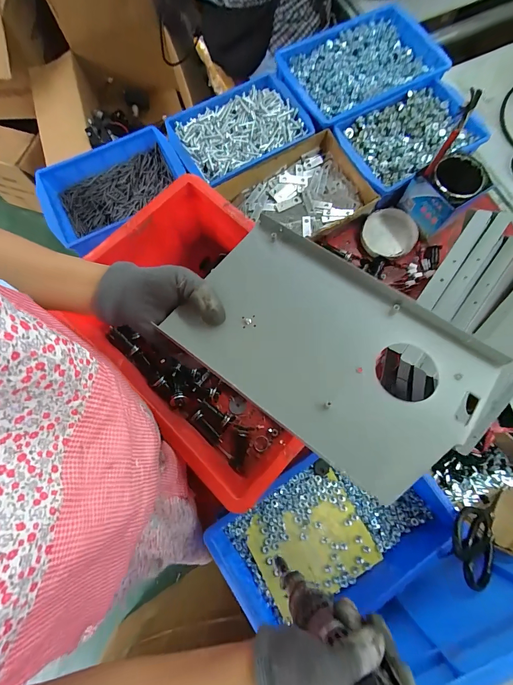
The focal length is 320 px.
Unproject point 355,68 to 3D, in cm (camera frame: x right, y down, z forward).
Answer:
(20.8, -57.3, 66.3)

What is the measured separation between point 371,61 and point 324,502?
87.0cm

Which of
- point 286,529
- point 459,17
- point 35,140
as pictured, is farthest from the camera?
point 35,140

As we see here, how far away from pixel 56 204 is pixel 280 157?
0.438 m

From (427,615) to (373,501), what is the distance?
136mm

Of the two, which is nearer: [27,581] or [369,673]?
[27,581]

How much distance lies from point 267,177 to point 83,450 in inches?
23.47

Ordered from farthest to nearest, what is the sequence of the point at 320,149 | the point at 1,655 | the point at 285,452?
1. the point at 320,149
2. the point at 285,452
3. the point at 1,655

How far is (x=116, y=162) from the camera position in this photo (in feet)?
2.095

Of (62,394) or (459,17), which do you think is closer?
(62,394)

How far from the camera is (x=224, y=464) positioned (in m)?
0.507

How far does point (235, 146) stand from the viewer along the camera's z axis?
0.619 meters

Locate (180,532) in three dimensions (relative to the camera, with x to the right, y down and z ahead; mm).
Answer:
(-99, 247, 414)

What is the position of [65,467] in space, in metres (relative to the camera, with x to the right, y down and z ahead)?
(-0.111, 0.073, 0.185)

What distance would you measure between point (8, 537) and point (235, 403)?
1.409 ft

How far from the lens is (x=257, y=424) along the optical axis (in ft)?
1.754

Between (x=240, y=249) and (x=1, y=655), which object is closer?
(x=1, y=655)

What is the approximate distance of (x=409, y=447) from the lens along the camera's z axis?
0.836 ft

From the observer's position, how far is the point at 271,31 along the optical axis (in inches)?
31.54

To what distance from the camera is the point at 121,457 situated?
0.727ft

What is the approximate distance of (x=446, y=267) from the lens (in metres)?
0.431

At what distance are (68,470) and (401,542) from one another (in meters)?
0.479

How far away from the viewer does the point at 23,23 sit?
3.414 ft
